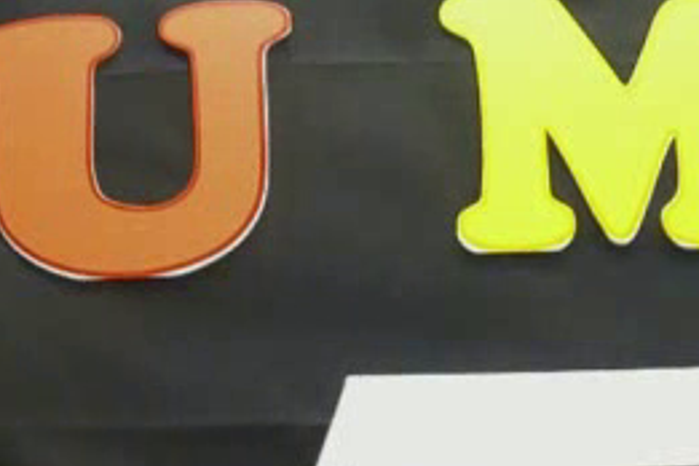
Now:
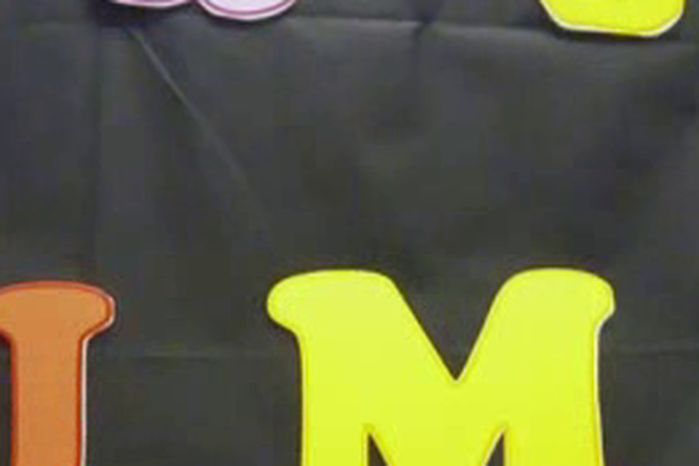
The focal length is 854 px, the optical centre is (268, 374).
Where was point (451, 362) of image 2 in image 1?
[619, 70]
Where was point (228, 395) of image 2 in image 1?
[408, 96]
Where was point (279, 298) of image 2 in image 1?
[451, 10]
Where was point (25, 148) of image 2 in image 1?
out of view
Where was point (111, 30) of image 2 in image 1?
out of view
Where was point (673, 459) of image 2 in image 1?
out of view
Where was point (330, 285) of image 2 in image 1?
out of view
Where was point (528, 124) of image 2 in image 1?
out of view
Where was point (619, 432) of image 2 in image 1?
out of view
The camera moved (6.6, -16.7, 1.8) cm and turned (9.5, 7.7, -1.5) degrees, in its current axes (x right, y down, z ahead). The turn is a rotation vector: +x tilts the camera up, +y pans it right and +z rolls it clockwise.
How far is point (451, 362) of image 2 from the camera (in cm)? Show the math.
Match in image 1: (619, 70)
Lens distortion: too large to triangulate
Depth ≈ 75.7 cm
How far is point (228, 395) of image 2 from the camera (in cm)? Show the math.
Match in image 1: (408, 96)
Lens distortion: too large to triangulate
Depth ≈ 73.9 cm
